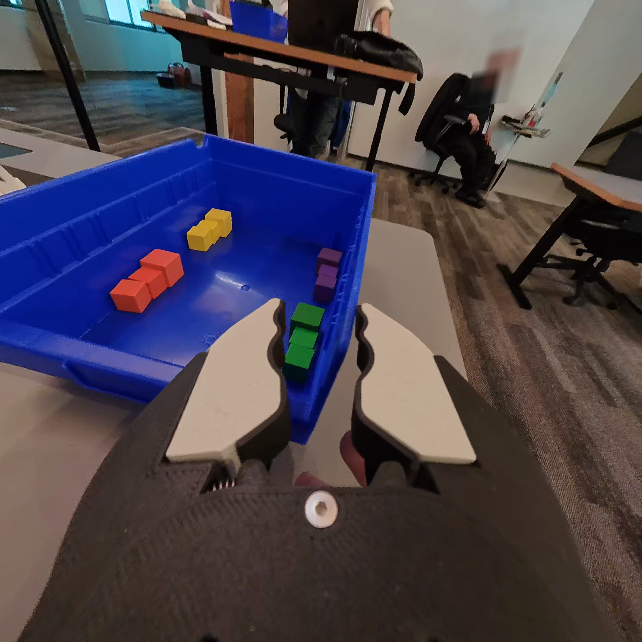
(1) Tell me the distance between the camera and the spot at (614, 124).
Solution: 430 centimeters
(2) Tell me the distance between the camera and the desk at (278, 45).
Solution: 114 centimeters
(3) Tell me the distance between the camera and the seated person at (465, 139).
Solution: 301 centimeters
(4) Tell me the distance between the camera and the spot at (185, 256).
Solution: 31 centimeters
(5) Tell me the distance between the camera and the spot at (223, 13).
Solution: 187 centimeters
